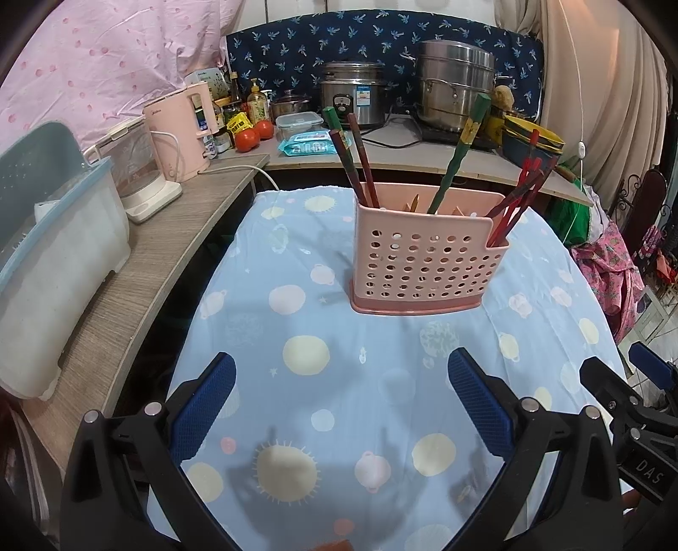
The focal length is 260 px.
In this picture, how far from the camera is the blue tablecloth near (x=339, y=373)? Approx. 27.2 cm.
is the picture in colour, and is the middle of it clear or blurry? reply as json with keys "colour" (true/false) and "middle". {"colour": true, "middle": "clear"}
From this vantage point, how far off is the pink kettle near (x=182, y=129)? Approx. 48.7 cm.
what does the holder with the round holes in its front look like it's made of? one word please plastic
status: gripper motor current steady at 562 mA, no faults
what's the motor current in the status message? 562 mA
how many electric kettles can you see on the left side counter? just one
